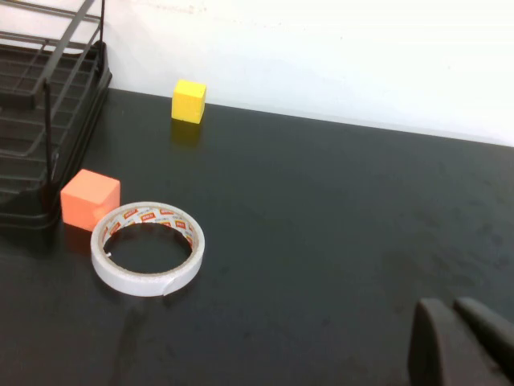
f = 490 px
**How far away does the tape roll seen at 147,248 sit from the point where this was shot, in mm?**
About 433 mm

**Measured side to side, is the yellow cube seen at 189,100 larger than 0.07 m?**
No

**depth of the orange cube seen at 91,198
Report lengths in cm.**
About 41.8 cm

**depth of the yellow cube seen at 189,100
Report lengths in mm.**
About 584 mm

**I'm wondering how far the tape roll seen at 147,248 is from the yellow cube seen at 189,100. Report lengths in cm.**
About 22.2 cm

